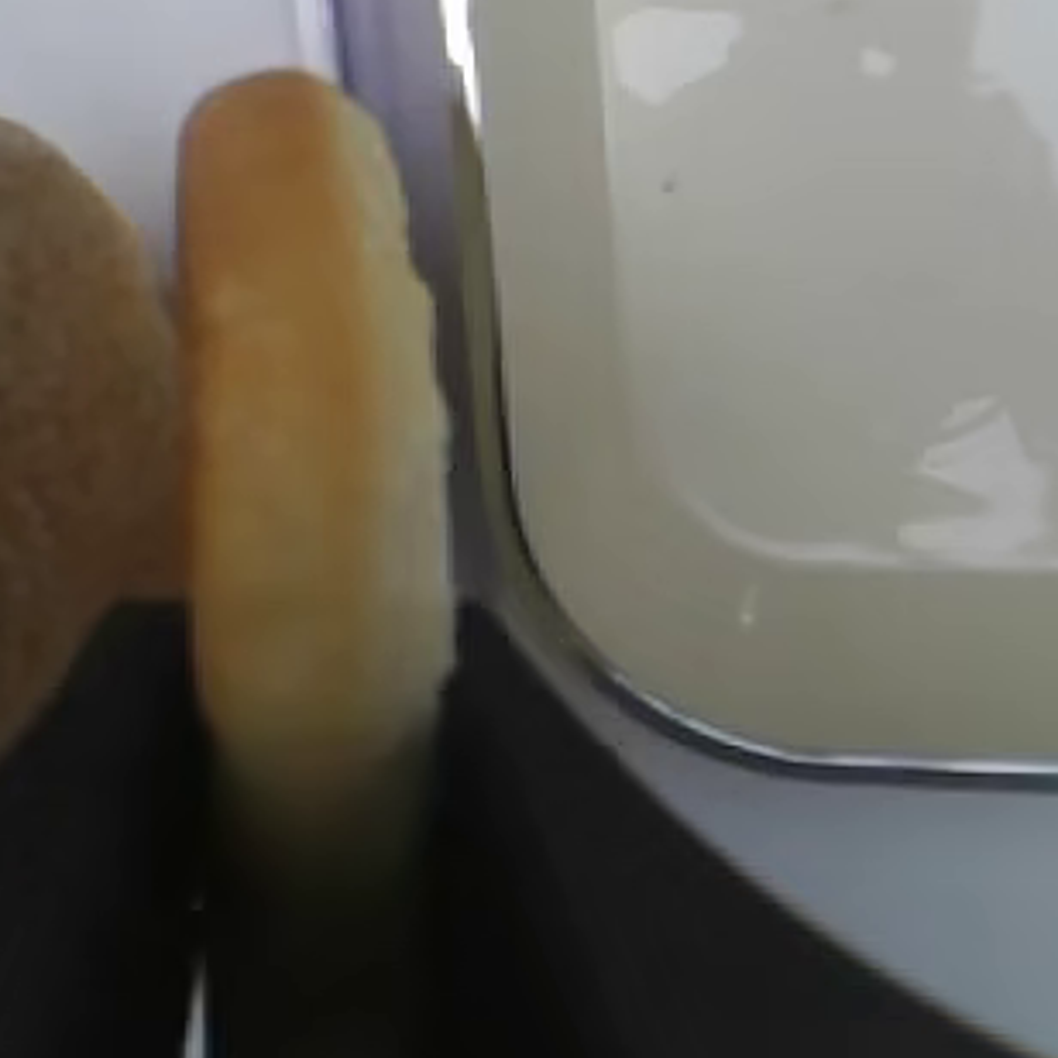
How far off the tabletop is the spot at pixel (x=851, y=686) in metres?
It's 0.017 m up.

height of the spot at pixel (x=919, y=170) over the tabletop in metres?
Its height is 0.000 m.

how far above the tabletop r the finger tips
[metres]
The drop is 0.069 m.

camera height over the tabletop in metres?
The camera is at 0.174 m.

